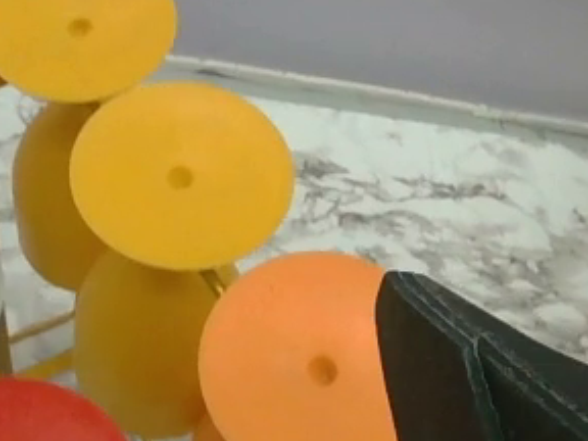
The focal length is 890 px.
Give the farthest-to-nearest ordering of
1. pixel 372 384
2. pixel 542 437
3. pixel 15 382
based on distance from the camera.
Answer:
pixel 372 384, pixel 15 382, pixel 542 437

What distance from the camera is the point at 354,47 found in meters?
0.818

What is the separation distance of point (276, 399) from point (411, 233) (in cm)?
50.9

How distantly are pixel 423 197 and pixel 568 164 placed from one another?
6.24 inches

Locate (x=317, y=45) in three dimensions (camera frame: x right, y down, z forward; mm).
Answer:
(19, -160, 814)

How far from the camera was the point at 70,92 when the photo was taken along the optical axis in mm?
310

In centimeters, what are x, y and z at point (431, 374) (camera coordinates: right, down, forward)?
(1.8, 2.1, 12.7)

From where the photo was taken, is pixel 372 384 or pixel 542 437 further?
pixel 372 384

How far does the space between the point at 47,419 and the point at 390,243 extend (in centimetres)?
52.7

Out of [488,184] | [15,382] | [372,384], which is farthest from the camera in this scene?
[488,184]

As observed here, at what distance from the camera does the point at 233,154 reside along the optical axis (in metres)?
0.302

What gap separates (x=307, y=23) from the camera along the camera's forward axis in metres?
0.791

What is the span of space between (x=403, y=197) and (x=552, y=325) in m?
0.156

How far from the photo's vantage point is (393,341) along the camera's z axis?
14.8 cm

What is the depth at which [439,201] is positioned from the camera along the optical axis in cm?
78.8

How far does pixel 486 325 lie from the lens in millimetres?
120

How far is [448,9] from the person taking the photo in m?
0.782

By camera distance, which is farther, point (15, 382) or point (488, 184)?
point (488, 184)

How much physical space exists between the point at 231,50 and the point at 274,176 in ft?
1.760

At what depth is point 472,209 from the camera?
31.17 inches

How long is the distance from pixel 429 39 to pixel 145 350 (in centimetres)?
54.9

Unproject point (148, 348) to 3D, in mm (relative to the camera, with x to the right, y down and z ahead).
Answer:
(-57, 49, 336)

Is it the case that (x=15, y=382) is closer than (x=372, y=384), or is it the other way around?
(x=15, y=382)
